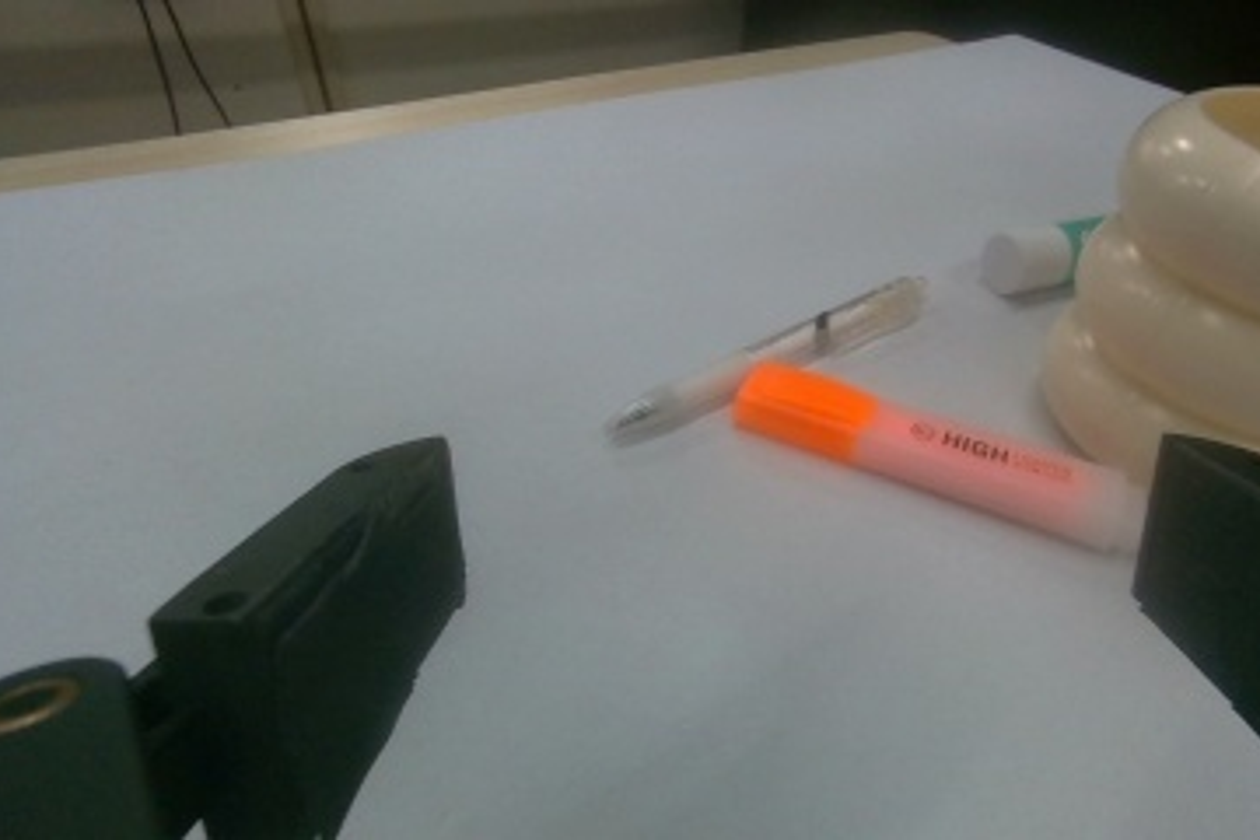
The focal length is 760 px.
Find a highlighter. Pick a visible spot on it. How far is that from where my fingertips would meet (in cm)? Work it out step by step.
Where the fingertips would meet: at (789, 470), depth ≈ 11.4 cm
Highlighter: at (1051, 491), depth ≈ 21.1 cm
Forward = object depth − fingertip depth = 21.1 − 11.4 = 9.7 cm
Right of the fingertips ≈ 8.1 cm
Down from the fingertips ≈ 1.2 cm
Straight-line distance = √(forward² + right² + down²) = √(9.7² + 8.1² + 1.2²) = 12.7 cm
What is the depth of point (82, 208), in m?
0.308
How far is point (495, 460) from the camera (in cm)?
22.4
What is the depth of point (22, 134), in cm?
110.7
